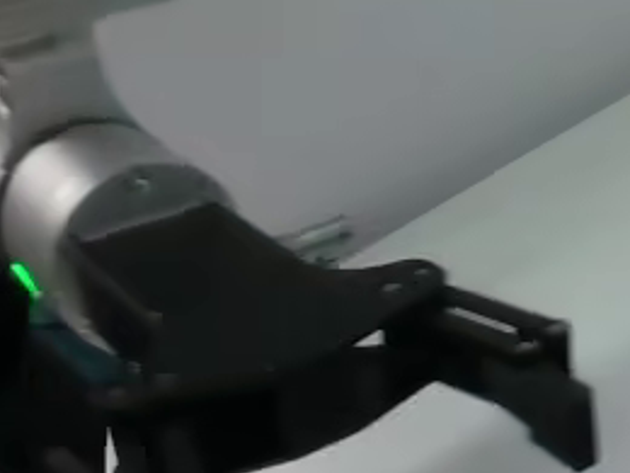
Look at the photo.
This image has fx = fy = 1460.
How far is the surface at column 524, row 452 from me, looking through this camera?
Around 52.0 centimetres.
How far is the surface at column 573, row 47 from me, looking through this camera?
Around 83.9 centimetres.
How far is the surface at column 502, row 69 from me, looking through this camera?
Around 83.8 centimetres.
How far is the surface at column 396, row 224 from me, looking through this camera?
Around 85.2 centimetres.
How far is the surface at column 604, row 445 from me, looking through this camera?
Around 49.4 centimetres.
